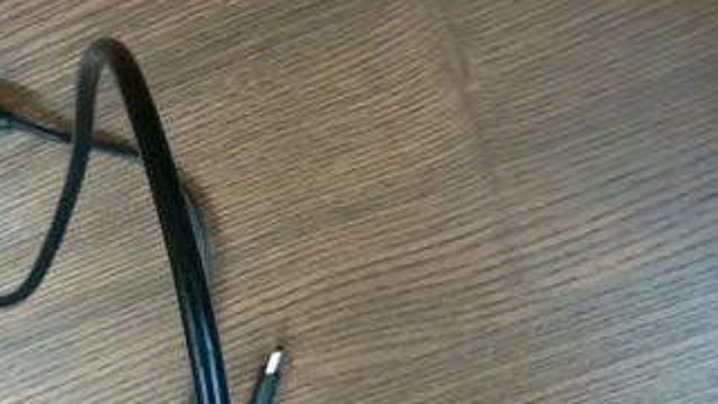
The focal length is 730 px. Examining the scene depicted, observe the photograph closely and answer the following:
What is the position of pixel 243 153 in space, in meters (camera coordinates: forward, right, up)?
(0.213, -0.034, 0.014)

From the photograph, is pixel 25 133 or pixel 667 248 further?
pixel 667 248

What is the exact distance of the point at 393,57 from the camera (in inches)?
8.46

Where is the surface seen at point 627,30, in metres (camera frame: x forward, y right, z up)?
(0.223, 0.074, 0.048)

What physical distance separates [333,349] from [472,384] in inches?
1.78

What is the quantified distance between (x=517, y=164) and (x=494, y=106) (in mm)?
19

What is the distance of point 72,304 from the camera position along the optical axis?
213 mm

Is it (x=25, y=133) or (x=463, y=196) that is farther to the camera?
(x=463, y=196)

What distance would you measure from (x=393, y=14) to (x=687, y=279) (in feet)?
0.393

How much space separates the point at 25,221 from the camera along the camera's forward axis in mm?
207

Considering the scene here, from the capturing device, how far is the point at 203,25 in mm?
205

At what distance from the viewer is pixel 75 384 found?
21.8 cm

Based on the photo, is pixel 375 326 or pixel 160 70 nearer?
pixel 160 70

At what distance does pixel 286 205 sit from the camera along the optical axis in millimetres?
218

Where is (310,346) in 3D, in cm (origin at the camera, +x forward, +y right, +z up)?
(22.7, -1.6, -4.5)

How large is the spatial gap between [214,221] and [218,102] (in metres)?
0.036

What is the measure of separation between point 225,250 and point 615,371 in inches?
5.00

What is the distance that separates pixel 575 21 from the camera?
0.221 m

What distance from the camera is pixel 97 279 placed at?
21.3 centimetres

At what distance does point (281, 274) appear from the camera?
0.222 metres

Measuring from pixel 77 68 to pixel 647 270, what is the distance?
0.591 feet
